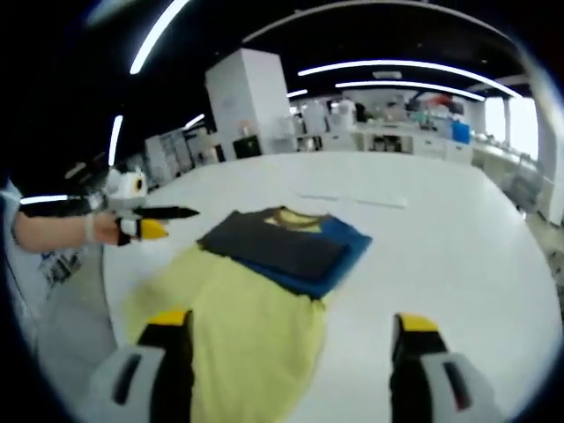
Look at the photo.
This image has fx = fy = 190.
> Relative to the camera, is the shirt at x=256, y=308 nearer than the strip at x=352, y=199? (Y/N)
Y.
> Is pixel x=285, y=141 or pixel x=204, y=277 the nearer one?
pixel x=204, y=277
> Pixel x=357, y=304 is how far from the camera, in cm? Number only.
20.7
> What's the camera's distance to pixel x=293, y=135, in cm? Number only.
245.0
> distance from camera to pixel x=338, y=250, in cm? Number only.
28.6
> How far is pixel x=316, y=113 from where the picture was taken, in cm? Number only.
208.7
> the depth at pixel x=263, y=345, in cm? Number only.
18.0
